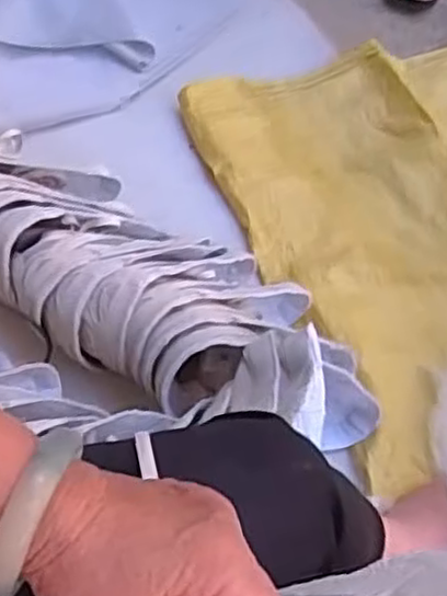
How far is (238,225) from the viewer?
1.02 m

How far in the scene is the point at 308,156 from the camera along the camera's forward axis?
1.07 m

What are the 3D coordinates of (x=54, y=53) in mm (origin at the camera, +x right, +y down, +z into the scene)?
(-250, -355, 1142)

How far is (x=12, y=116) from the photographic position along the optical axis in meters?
1.08

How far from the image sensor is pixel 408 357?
88.0 cm

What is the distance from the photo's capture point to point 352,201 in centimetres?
102.1

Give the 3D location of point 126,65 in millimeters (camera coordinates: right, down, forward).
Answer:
(-142, -329, 1130)

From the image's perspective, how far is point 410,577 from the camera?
1.320 feet

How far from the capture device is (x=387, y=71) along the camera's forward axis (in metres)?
1.10

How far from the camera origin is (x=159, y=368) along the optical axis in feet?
2.51

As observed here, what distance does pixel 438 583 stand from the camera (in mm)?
394

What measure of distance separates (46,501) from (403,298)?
28.42 inches

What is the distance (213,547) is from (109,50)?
98.5cm

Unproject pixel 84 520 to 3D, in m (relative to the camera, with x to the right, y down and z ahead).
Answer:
(-0.047, 0.076, 0.257)
